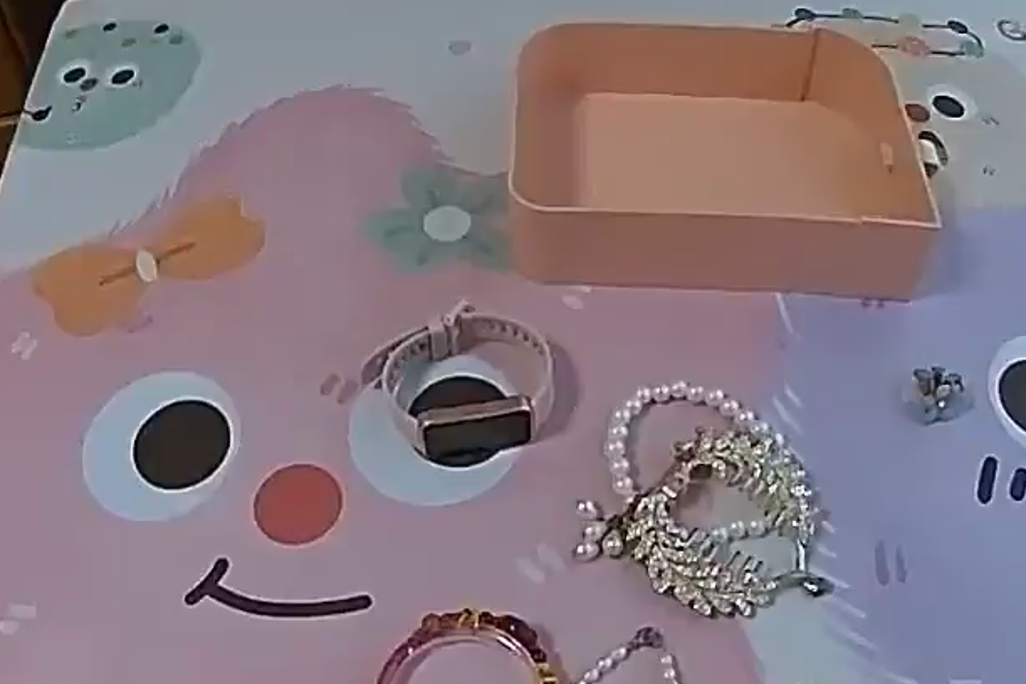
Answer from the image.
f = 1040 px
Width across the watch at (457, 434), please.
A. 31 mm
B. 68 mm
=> B. 68 mm
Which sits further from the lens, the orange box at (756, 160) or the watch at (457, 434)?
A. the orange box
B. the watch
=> A. the orange box
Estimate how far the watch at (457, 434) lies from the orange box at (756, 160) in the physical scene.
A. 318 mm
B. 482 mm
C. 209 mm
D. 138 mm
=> C. 209 mm
